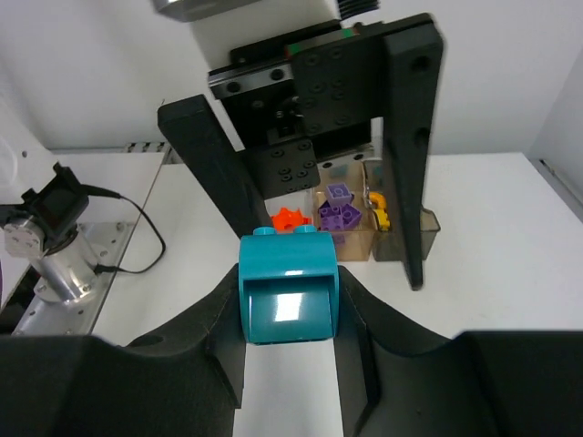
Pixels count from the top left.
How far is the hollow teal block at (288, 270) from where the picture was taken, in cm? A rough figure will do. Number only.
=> 12
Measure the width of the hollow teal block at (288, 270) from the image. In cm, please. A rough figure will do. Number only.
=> 3
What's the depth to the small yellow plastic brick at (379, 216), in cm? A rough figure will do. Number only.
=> 52
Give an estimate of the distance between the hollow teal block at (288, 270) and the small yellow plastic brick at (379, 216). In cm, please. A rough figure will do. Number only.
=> 42
